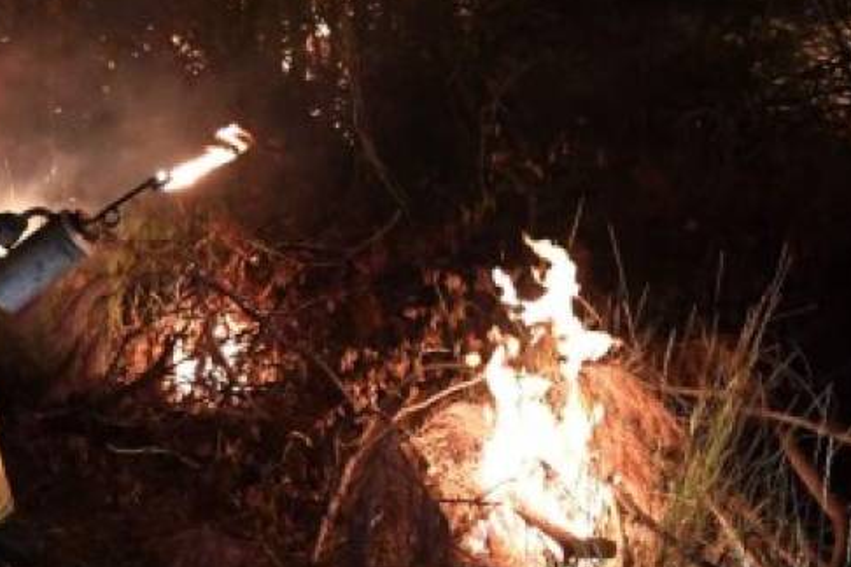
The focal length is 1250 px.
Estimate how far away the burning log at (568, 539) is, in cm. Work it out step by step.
Edge pixels: (515, 512), (617, 550)
Actual size ≈ 39.0 cm
Size in the image = √((617 − 515)² + (550 − 512)²) = 109 px
Distance = focal length × actual size / size in the image = 1250 × 39.0 / 109 = 447.2 cm
